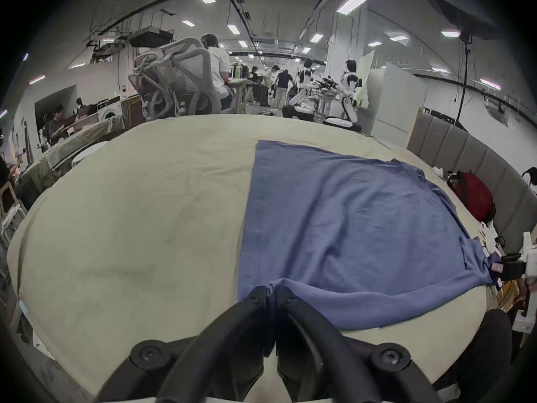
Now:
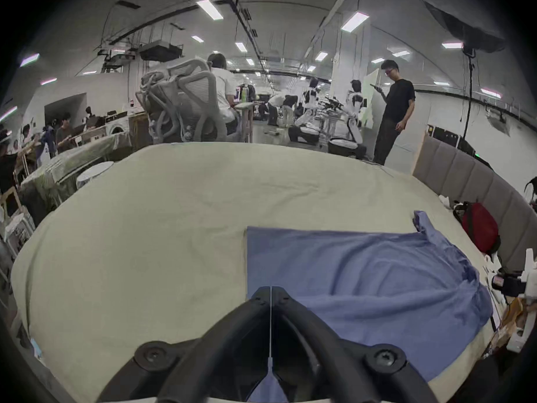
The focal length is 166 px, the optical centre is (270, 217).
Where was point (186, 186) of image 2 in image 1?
[184, 144]
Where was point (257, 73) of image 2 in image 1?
[250, 56]
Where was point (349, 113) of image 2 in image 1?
[344, 92]
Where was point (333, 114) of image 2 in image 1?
[328, 94]
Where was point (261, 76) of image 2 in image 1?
[254, 58]
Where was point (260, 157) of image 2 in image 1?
[255, 124]
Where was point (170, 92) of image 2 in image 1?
[164, 70]
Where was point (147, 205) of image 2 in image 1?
[145, 160]
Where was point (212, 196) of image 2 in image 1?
[209, 149]
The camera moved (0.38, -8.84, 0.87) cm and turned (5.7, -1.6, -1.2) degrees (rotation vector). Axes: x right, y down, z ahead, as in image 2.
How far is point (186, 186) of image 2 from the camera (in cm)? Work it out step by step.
Match in image 1: (184, 144)
Lens distortion: too large to triangulate
Depth by eye ≈ 44.1 cm
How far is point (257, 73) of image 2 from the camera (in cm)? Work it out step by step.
Match in image 1: (250, 56)
Lens distortion: too large to triangulate
Depth by eye ≈ 512.5 cm
